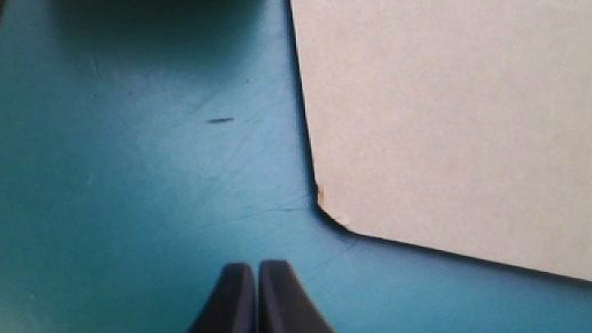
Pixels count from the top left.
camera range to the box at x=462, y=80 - 21.8 cm.
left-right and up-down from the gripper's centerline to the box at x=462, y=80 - Right: 8.0 cm / up: 2.1 cm.
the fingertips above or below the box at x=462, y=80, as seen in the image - Below.
